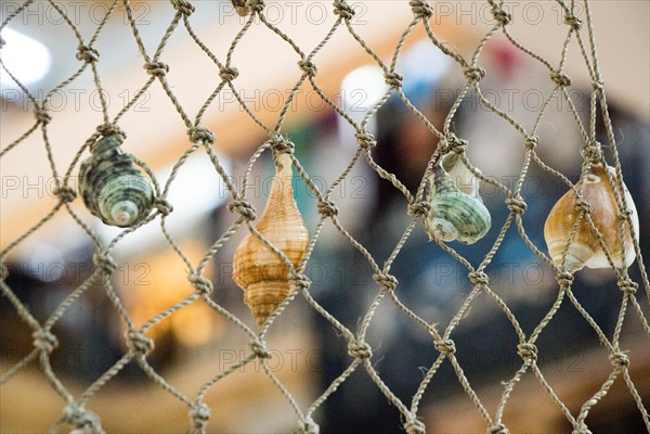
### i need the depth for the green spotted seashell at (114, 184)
623 mm.

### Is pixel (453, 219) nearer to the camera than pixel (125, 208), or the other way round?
Pixel (125, 208).

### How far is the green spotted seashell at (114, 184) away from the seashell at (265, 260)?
94 mm.

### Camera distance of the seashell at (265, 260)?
674 mm.

